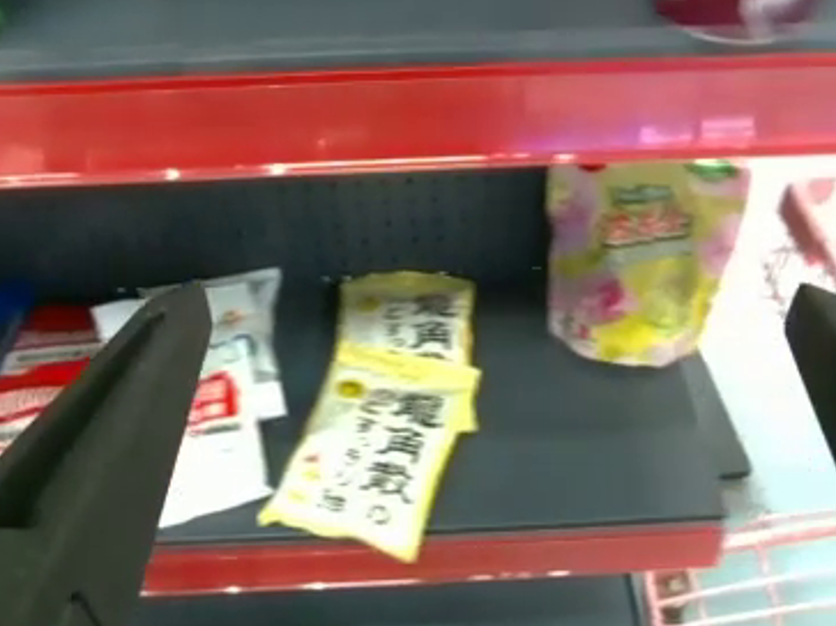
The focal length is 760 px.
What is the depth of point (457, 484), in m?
0.639
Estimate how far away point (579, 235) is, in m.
0.666
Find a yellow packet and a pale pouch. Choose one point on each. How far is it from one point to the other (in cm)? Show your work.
Yellow packet: pixel (392, 417), depth ~ 65.5 cm
Pale pouch: pixel (646, 254), depth ~ 66.0 cm
Offset in the image plane ~ 26.1 cm
Depth offset = 66.0 - 65.5 = 0.5 cm
Total distance = sqrt(offset in the image plane**2 + depth offset**2) = sqrt(26.1**2 + 0.5**2) = 26.1 cm
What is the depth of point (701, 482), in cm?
63.9
